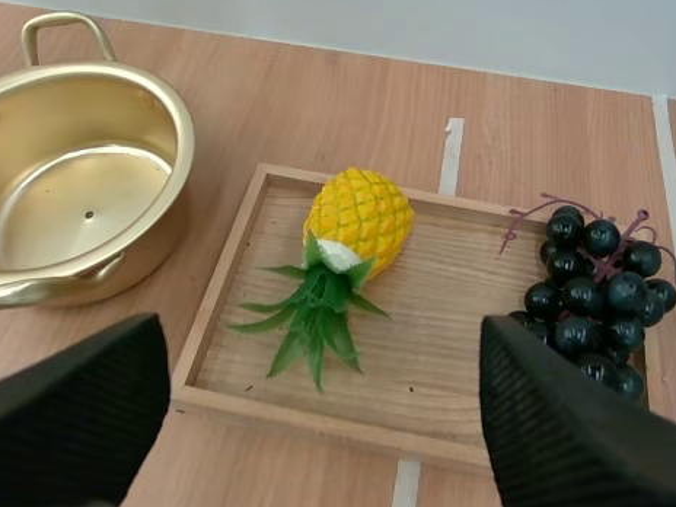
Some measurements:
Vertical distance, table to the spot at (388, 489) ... 0.0 centimetres
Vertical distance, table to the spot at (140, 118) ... 3.7 centimetres
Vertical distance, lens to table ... 33.2 centimetres
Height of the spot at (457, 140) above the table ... 0.0 centimetres
